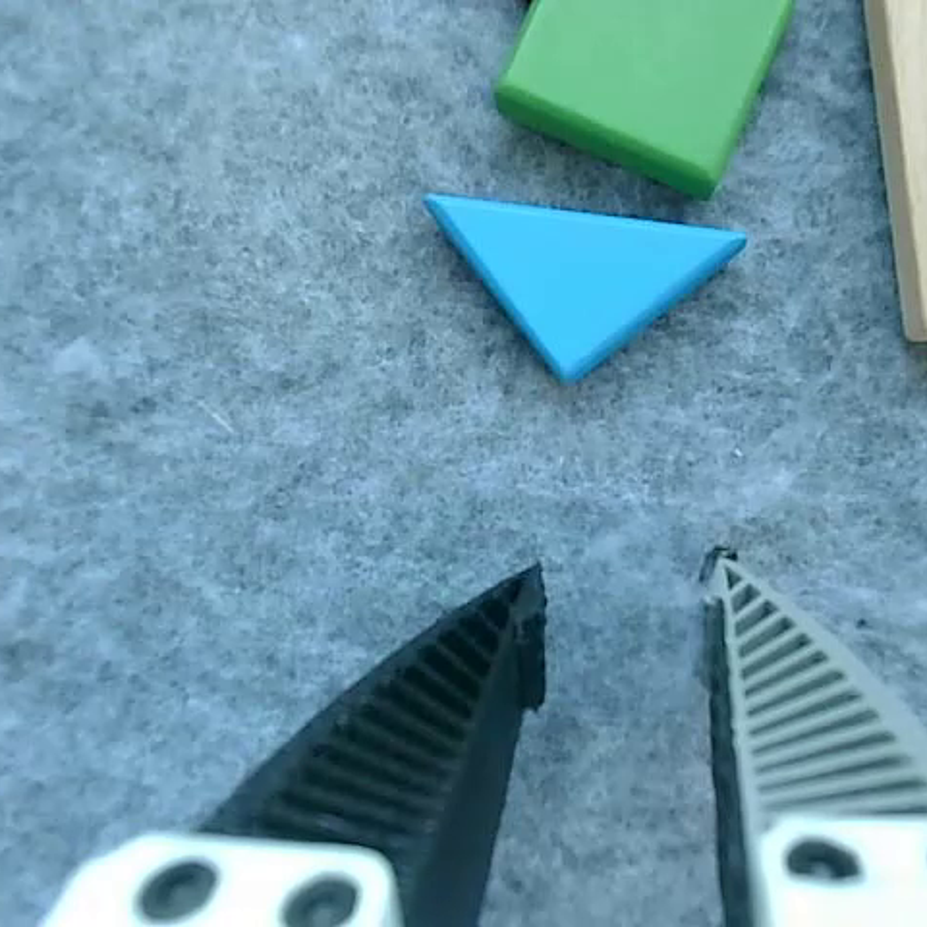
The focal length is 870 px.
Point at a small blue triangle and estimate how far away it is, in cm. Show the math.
Position in the image: (580, 280)
Endpoints: (565, 379), (586, 213)
Size in pixels = sqrt((586 - 565)^2 + (379 - 213)^2) = 167 px
Physical size: about 2.4 cm
Depth = focal length * physical size / size in pixels = 870 * 2.4 / 167 = 12.5 cm
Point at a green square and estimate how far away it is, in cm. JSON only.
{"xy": [640, 82], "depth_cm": 12.2}
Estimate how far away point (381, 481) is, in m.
0.127
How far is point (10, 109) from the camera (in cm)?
13.1
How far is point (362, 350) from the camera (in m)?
0.129
